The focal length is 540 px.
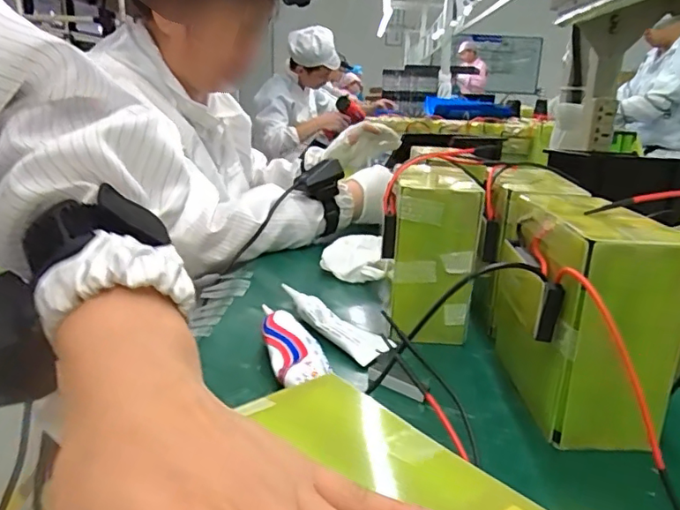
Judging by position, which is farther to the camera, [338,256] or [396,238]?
[338,256]

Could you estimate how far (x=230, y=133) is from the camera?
1.038 metres

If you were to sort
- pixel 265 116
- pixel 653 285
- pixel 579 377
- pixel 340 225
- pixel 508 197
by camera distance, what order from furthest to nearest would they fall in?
pixel 265 116 → pixel 340 225 → pixel 508 197 → pixel 579 377 → pixel 653 285

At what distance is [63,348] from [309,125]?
247.0 cm

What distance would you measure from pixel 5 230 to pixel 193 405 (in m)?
0.134

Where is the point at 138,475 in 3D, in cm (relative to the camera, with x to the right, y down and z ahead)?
(-5.9, 6.5, 16.1)

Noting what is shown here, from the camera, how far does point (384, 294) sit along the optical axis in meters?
0.639

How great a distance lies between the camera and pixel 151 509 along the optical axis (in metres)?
0.154

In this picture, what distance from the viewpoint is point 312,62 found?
2372 mm

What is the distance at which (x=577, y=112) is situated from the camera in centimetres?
124.0

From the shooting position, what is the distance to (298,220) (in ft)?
2.450

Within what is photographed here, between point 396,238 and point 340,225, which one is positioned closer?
point 396,238

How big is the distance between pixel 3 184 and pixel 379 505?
0.207 metres

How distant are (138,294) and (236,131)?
871 millimetres

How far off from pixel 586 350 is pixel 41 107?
0.345m

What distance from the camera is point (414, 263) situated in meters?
0.491

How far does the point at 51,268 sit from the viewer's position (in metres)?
0.220

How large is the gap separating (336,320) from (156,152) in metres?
0.274

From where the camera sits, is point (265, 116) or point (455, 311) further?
point (265, 116)

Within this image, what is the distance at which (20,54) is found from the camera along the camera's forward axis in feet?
0.790

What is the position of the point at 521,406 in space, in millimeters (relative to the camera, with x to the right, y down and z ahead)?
(143, 119, 419)

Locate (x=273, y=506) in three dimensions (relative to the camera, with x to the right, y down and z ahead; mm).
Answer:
(-20, 77, 165)

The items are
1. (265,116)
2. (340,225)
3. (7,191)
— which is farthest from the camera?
(265,116)
